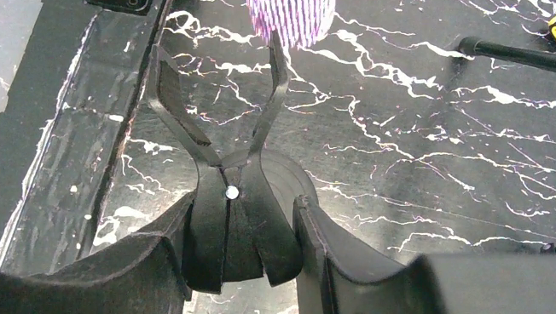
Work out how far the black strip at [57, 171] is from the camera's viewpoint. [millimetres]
337 millimetres.
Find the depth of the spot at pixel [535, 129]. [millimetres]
362 millimetres.
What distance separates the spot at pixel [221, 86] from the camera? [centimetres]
36.1 centimetres.
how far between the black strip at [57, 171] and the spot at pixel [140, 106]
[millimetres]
97 millimetres.
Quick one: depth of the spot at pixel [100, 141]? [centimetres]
34.5 centimetres.
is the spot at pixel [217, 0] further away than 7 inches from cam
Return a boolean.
True
